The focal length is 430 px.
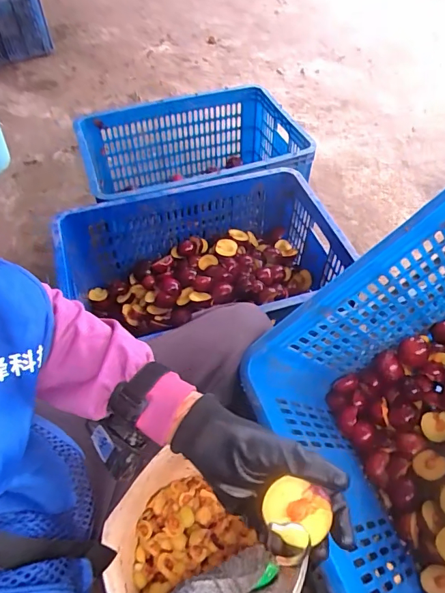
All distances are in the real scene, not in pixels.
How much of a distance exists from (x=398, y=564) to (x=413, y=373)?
0.278 m

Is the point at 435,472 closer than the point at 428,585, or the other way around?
the point at 428,585

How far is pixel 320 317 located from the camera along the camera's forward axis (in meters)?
0.558

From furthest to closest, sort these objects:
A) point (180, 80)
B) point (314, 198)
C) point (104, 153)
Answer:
1. point (180, 80)
2. point (104, 153)
3. point (314, 198)

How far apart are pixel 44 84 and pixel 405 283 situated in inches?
75.00

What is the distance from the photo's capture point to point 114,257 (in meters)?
1.006

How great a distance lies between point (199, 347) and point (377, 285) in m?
0.249

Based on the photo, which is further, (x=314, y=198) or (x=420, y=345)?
(x=314, y=198)

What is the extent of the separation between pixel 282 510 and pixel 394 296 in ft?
1.186

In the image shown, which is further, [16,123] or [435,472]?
[16,123]

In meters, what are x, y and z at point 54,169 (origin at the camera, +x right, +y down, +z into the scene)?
(-0.592, -0.448, 1.503)

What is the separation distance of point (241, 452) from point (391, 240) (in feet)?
1.017

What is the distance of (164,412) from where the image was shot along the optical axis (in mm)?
382

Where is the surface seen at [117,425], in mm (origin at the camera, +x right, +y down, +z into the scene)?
(-99, 122, 404)

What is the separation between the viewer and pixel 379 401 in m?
0.678

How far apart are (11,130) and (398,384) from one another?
5.322 ft

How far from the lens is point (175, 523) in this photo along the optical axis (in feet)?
2.152

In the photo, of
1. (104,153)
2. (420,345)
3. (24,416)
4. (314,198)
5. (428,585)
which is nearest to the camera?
(24,416)

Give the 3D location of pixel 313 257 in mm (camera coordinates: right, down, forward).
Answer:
(200, -86, 937)

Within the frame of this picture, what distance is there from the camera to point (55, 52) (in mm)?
2084

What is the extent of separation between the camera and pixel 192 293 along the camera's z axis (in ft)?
2.969

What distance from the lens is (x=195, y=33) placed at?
2262mm

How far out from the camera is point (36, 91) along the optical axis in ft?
6.087
